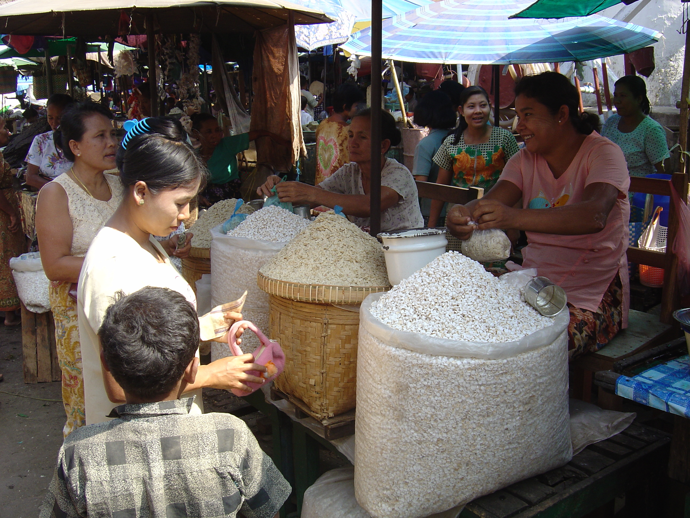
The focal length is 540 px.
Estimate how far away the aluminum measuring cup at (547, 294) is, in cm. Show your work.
Edge pixels: (528, 281), (561, 309)
Real size ~ 12.0 cm
Apparent size = sqrt((561 - 528)**2 + (309 - 281)**2) = 43 px
Depth = focal length * real size / apparent size = 540 * 12.0 / 43 = 150.7 cm
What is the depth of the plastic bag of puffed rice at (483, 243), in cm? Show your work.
Edge pixels: (461, 245), (510, 245)
Real size ~ 15.4 cm
Apparent size = 510 - 461 = 49 px
Depth = focal length * real size / apparent size = 540 * 15.4 / 49 = 169.7 cm
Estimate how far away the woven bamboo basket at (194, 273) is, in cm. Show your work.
Edge pixels: (195, 247), (195, 294)
Real size ~ 23.9 cm
Apparent size = 294 - 247 = 47 px
Depth = focal length * real size / apparent size = 540 * 23.9 / 47 = 274.6 cm
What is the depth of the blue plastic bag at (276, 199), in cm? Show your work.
Edge pixels: (263, 203), (292, 209)
Real size ~ 13.6 cm
Apparent size = sqrt((292 - 263)**2 + (209 - 203)**2) = 30 px
Depth = focal length * real size / apparent size = 540 * 13.6 / 30 = 244.8 cm
